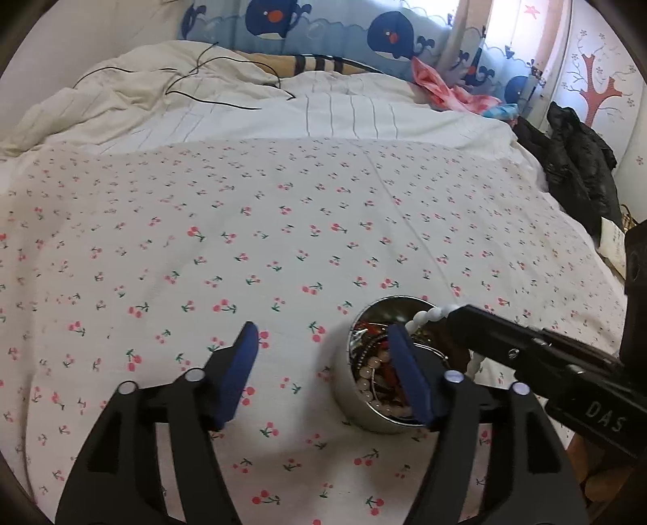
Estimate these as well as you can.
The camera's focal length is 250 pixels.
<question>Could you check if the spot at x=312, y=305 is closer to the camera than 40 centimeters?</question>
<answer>Yes</answer>
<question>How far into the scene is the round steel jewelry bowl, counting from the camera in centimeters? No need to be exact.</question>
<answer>14</answer>
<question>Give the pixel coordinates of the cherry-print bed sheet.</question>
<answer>x=307, y=225</answer>
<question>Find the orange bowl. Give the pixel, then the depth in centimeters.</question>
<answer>Not in this picture</answer>
